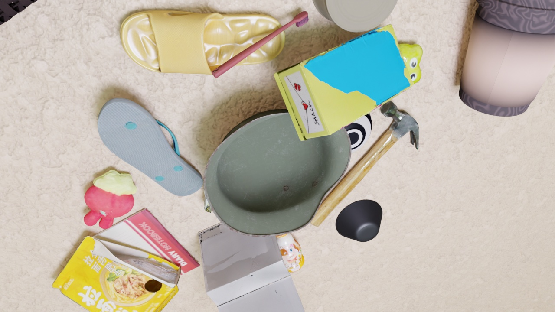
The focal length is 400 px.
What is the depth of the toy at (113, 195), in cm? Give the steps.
Edge pixels: (109, 170), (109, 227)
Real span parallel to the image plane ≈ 11.2 cm
Span in pixels = 227 − 170 = 57 px
Distance from the camera = focal length × real span ÷ span in pixels = 400 × 11.2 ÷ 57 = 78.6 cm
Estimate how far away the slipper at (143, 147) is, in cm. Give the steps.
Edge pixels: (103, 105), (192, 194)
Real span parallel to the image plane ≈ 23.3 cm
Span in pixels = √((192 − 103)² + (194 − 105)²) = 126 px
Distance from the camera = focal length × real span ÷ span in pixels = 400 × 23.3 ÷ 126 = 74.0 cm
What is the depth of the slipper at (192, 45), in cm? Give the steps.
Edge pixels: (120, 38), (284, 44)
Real span parallel to the image plane ≈ 26.3 cm
Span in pixels = √((284 − 120)² + (44 − 38)²) = 164 px
Distance from the camera = focal length × real span ÷ span in pixels = 400 × 26.3 ÷ 164 = 64.1 cm
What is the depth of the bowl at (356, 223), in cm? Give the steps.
Edge pixels: (335, 220), (381, 220)
Real span parallel to the image plane ≈ 11.1 cm
Span in pixels = 381 − 335 = 46 px
Distance from the camera = focal length × real span ÷ span in pixels = 400 × 11.1 ÷ 46 = 96.5 cm
